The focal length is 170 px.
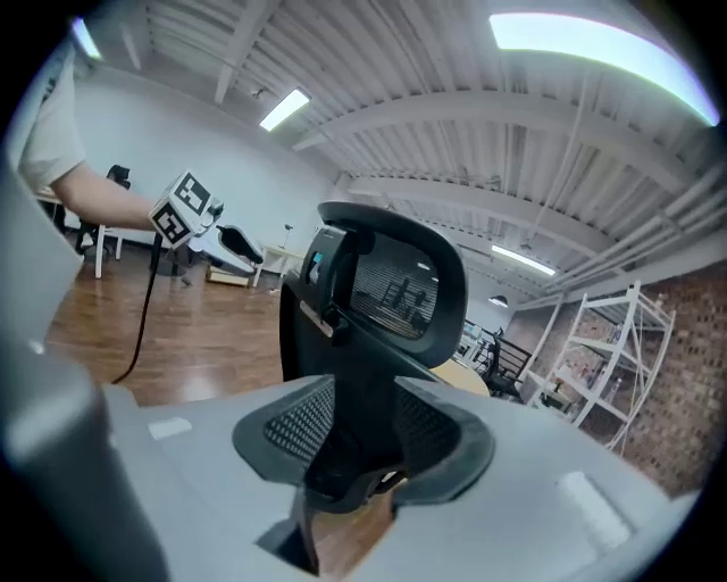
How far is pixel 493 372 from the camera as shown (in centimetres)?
211.8

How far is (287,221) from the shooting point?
3.462 m

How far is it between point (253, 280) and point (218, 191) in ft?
5.832

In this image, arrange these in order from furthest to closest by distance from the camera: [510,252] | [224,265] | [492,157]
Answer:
[510,252], [492,157], [224,265]

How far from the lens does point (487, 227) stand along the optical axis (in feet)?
10.489

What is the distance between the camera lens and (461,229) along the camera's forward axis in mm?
3976

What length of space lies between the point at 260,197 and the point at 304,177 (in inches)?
40.74

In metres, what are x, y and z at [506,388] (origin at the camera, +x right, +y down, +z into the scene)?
(2.025, 1.409, 1.858)

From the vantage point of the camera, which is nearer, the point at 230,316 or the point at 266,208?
the point at 230,316

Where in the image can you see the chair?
[391, 289]

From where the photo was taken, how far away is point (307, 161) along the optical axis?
119.76 inches

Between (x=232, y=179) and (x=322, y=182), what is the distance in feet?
6.274

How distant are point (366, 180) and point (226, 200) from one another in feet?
9.628

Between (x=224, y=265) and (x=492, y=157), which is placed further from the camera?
(x=492, y=157)

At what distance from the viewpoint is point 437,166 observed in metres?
2.246

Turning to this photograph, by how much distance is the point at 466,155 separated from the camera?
172.6 centimetres

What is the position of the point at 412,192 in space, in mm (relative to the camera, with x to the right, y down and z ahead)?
(877, -1806, 2859)

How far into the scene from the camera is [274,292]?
9.673 feet
